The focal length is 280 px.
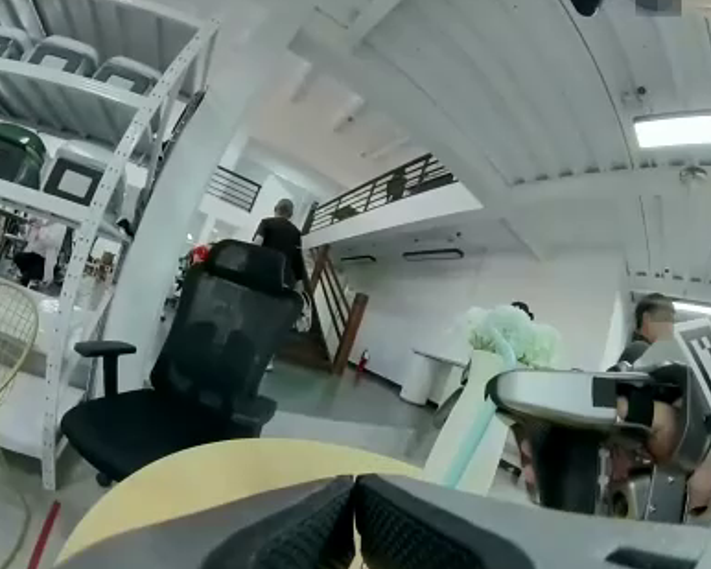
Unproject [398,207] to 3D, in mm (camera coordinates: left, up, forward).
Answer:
(-666, 1211, 4352)

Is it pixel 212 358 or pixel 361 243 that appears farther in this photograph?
pixel 361 243

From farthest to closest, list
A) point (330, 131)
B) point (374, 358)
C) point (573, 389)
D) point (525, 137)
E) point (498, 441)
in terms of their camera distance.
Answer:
point (330, 131), point (374, 358), point (525, 137), point (498, 441), point (573, 389)

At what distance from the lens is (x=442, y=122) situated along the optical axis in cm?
220.9

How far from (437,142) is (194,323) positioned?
2.236 metres

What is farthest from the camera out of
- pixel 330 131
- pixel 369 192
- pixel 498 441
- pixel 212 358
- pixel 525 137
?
pixel 330 131

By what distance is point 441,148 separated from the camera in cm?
229.2

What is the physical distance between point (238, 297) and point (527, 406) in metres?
1.082

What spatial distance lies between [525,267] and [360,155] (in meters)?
5.851

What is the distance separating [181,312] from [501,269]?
3.914 metres

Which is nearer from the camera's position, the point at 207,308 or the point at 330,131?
the point at 207,308

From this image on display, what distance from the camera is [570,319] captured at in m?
2.795

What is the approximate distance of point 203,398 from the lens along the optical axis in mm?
948

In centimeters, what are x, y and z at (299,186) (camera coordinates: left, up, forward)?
(145.8, 260.6, 731.9)

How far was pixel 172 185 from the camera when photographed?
1.214m

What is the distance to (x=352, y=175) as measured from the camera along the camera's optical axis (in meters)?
7.746

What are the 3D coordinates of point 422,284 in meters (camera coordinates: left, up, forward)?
(-1.159, 0.016, 4.787)

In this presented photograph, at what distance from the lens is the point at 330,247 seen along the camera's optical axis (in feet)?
19.808

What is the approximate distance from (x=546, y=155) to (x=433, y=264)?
2809 mm

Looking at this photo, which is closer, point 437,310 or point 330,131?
point 437,310

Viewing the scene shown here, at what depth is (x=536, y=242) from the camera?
317.5cm

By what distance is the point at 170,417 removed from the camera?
2.558 ft

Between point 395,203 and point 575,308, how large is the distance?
2.954 m
